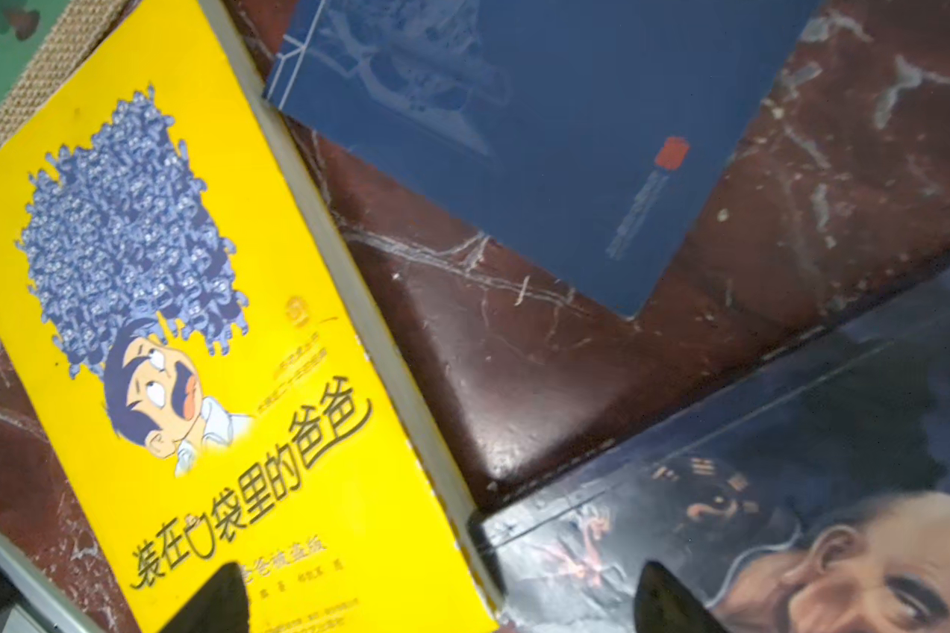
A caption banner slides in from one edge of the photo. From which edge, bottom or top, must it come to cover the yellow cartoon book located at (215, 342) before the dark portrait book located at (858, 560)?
Top.
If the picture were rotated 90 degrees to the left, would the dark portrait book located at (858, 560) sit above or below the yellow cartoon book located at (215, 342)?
Above.
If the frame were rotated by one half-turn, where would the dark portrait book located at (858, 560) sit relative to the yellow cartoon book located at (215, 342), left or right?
Left.
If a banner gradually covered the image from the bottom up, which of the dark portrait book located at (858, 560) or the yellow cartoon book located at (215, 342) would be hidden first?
The dark portrait book.
